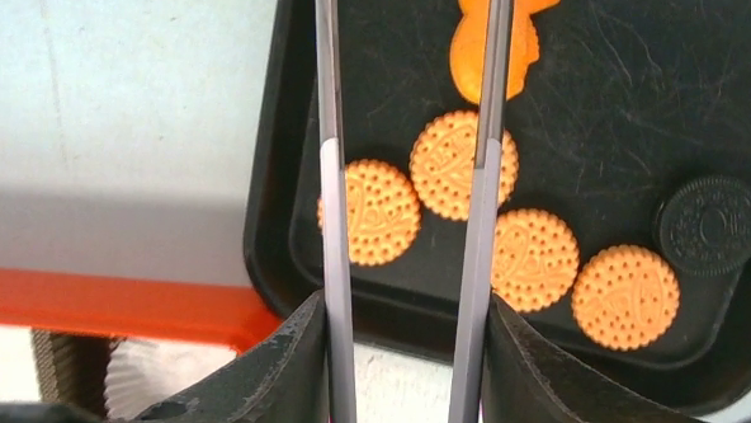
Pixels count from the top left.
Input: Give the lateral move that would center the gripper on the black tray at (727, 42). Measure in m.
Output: right 0.135 meters
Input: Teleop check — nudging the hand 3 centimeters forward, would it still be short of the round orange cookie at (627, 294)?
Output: yes
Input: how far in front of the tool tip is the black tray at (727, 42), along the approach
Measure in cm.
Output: 12.8 centimeters
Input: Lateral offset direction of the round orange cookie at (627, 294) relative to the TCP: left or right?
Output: right
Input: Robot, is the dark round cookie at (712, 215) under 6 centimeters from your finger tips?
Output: no
